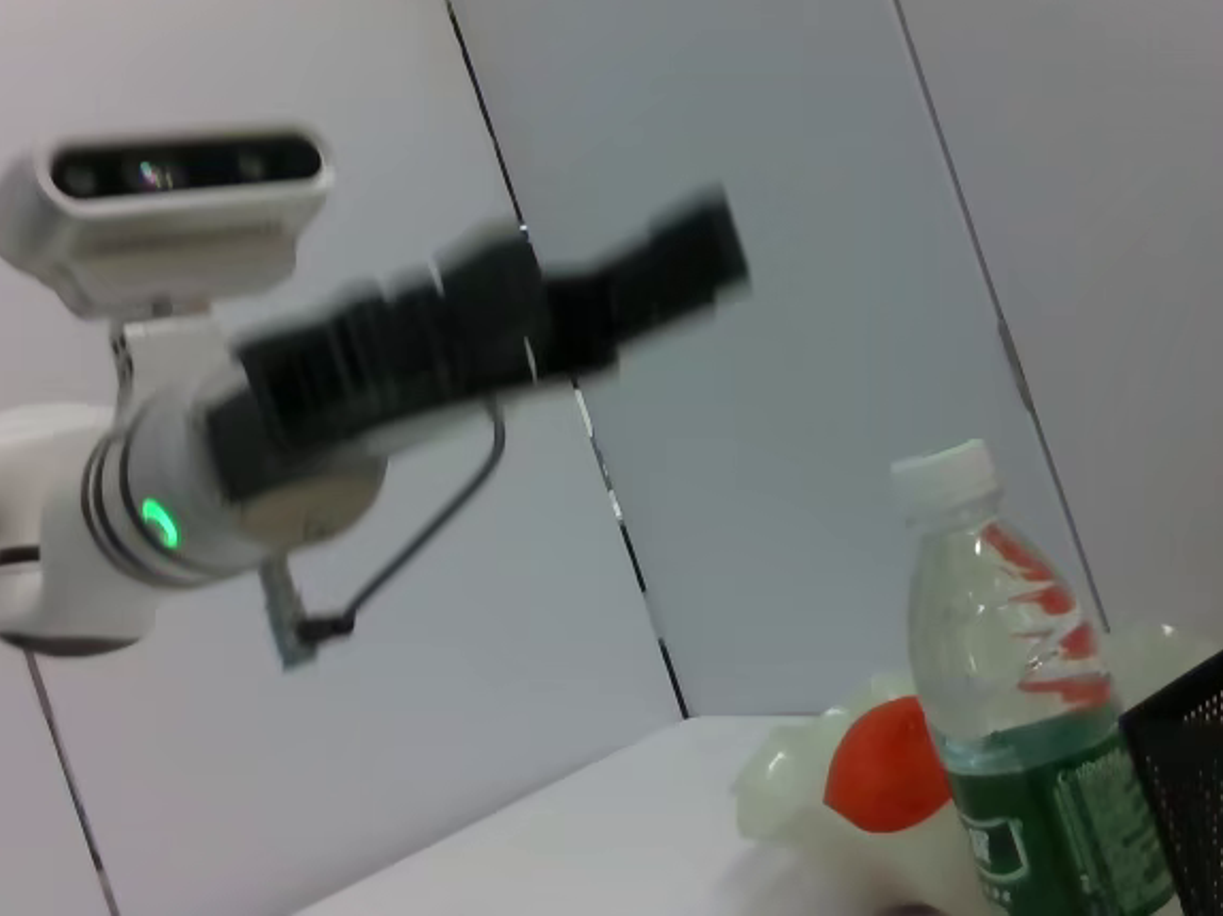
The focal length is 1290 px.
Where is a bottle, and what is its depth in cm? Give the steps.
Pixel: (1010, 672)
Opposite edges: (930, 722), (1104, 667)
Span in the image = √((1104 − 930)² + (722 − 667)²) = 182 px
Real span ≈ 5.6 cm
Depth = focal length × real span ÷ span in the image = 1290 × 5.6 ÷ 182 = 39.7 cm
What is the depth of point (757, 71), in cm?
75.1
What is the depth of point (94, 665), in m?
0.795
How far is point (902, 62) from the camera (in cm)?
66.9
